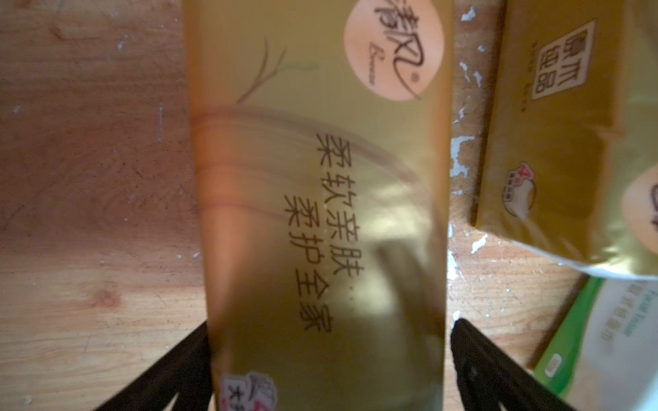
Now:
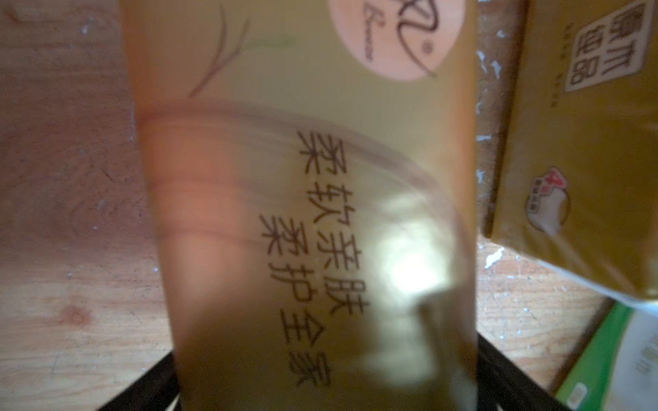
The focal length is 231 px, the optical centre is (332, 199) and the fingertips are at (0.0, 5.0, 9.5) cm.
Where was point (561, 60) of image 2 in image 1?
[528, 72]
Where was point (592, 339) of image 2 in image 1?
[566, 315]
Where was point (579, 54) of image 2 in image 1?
[542, 68]
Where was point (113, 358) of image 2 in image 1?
[140, 338]
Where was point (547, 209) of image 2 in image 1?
[518, 197]
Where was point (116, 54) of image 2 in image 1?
[146, 67]
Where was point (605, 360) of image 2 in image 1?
[577, 333]
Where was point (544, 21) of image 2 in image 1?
[515, 39]
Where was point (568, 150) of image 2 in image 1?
[534, 148]
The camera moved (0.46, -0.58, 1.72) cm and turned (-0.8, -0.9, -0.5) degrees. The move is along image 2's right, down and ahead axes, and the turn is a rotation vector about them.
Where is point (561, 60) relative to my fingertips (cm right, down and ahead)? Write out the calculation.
Same point in image 1: (528, 72)
Lens distortion: small
With the camera's turn undone = (528, 72) rotated by (0.8, 0.9, 0.5) degrees = (537, 68)
Disparity in x = 537 - 561 = -24 px
Pixels from centre = 537 - 332 = 205 px
Depth = (focal length * move right - pixels from centre * move ahead) / disparity = (231 * 0.46 - 205 * 1.72) / (-24) = (106.26 - 352.6) / (-24) = -246.34 / (-24) = 10.3 cm
Right of the camera ≈ 10.3 cm
Down from the camera ≈ -5.8 cm
From the fingertips = (right, down, depth) - fingertips = (10.3, -5.8, 10.3) - (0.0, 5.0, 9.5) = (10.3, -10.8, 0.8) cm
If I closed now, would that point be between the fingertips? no
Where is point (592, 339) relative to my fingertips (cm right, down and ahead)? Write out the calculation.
Same point in image 1: (566, 315)
Lens distortion: small
With the camera's turn undone = (566, 315) rotated by (0.8, 0.9, 0.5) degrees = (571, 315)
Disparity in y = 315 - 339 = -24 px
Pixels from centre = 315 - 199 = 116 px
Depth = (focal length * move down - pixels from centre * move ahead) / disparity = (231 * (-0.58) - 116 * 1.72) / (-24) = (-133.98 - 199.52) / (-24) = -333.5 / (-24) = 13.9 cm
Right of the camera ≈ 15.7 cm
Down from the camera ≈ 8.0 cm
From the fingertips = (right, down, depth) - fingertips = (15.7, 8.0, 13.9) - (0.0, 5.0, 9.5) = (15.7, 3.0, 4.4) cm
If I closed now, would that point be between the fingertips? no
